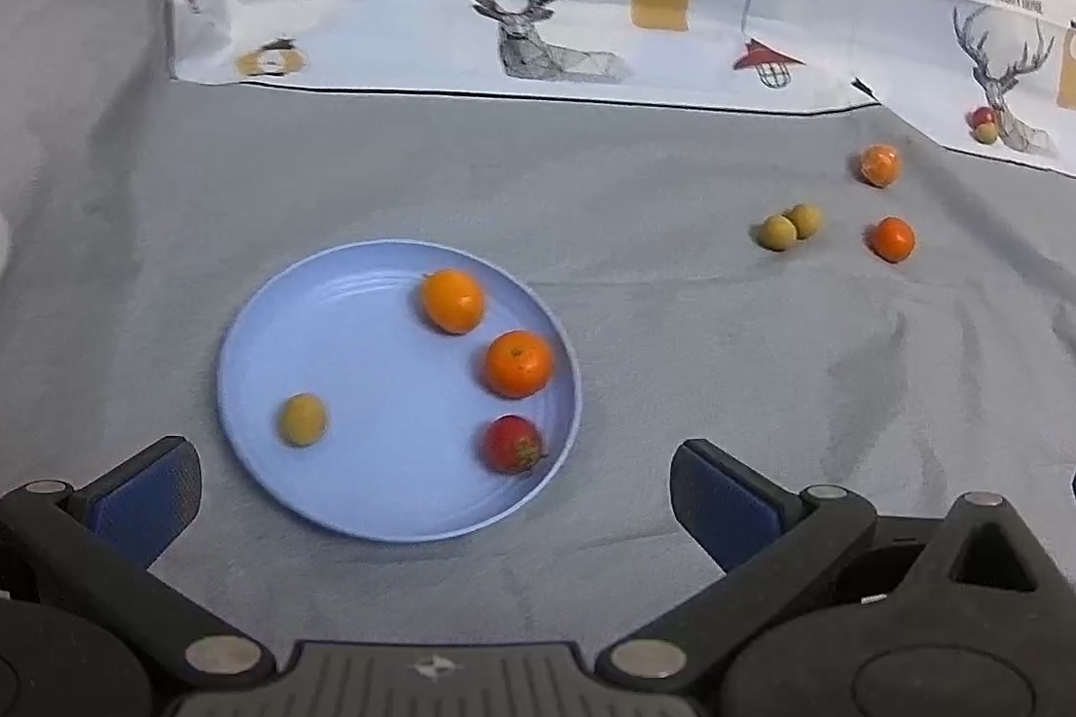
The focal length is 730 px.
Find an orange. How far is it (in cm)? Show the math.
Position in the image: (518, 364)
Edge pixels: (484, 364), (553, 364)
Size in pixels = 553 - 484 = 69 px
Physical size: about 3.8 cm
Depth = focal length * physical size / size in pixels = 730 * 3.8 / 69 = 40.2 cm
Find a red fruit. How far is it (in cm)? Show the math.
Position in the image: (512, 443)
Edge pixels: (506, 415), (518, 472)
Size in pixels = sqrt((518 - 506)^2 + (472 - 415)^2) = 58 px
Physical size: about 3.0 cm
Depth = focal length * physical size / size in pixels = 730 * 3.0 / 58 = 37.8 cm
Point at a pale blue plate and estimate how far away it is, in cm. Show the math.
Position in the image: (340, 328)
Edge pixels: (218, 391), (580, 391)
Size in pixels = 580 - 218 = 362 px
Physical size: about 19.5 cm
Depth = focal length * physical size / size in pixels = 730 * 19.5 / 362 = 39.3 cm
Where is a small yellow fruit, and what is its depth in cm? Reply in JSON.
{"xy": [302, 420], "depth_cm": 36.3}
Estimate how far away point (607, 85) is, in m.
0.623
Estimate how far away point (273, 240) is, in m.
0.474
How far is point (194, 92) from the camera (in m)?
0.557
